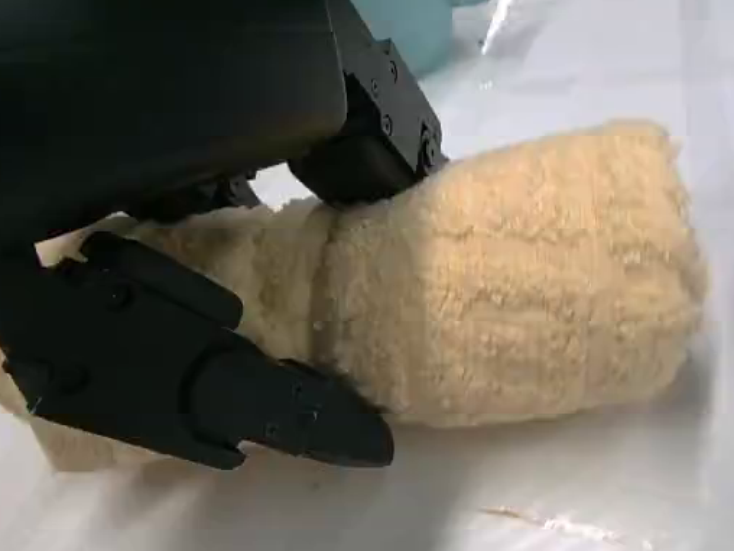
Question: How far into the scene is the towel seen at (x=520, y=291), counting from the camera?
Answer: 11.5cm

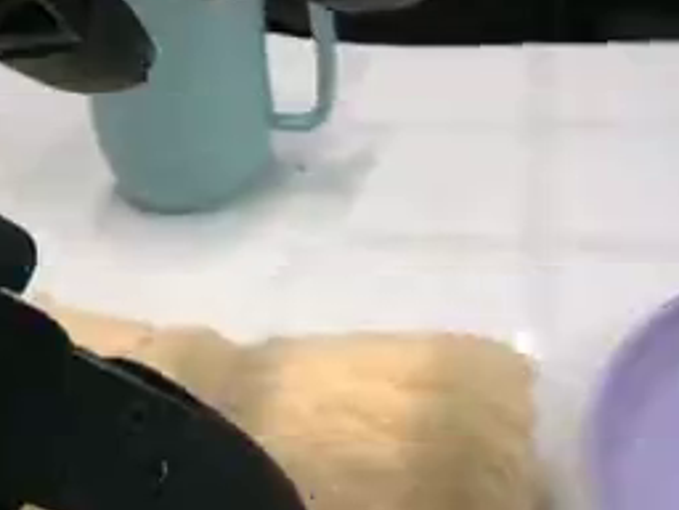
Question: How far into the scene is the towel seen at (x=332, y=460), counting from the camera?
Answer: 23.1cm

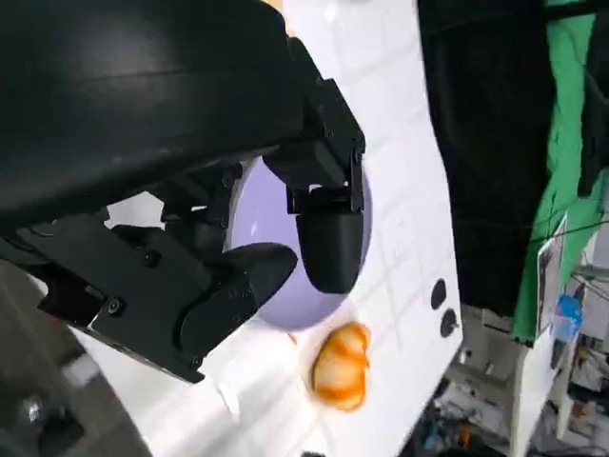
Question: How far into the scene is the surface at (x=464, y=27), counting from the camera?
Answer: 75.1cm

